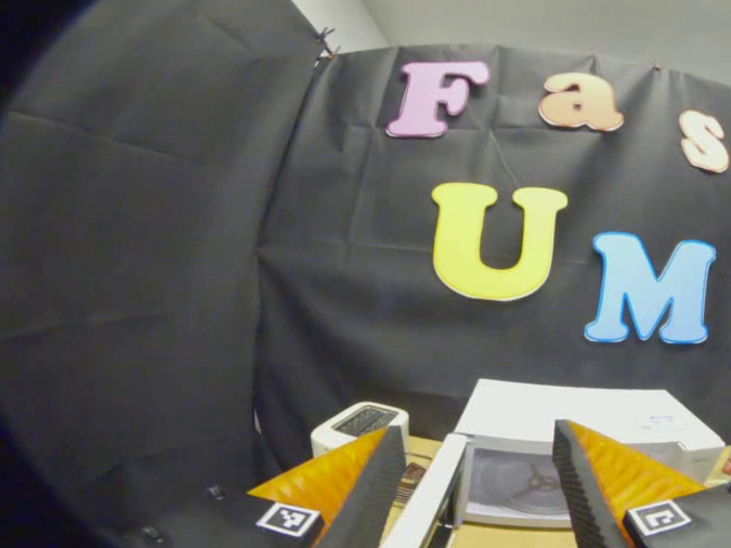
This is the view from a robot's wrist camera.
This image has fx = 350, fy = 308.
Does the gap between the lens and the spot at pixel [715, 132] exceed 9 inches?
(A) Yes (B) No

A

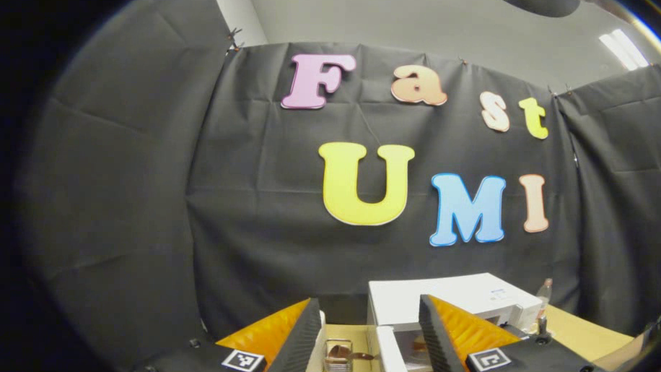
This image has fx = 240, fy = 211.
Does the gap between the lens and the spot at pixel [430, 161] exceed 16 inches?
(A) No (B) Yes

B

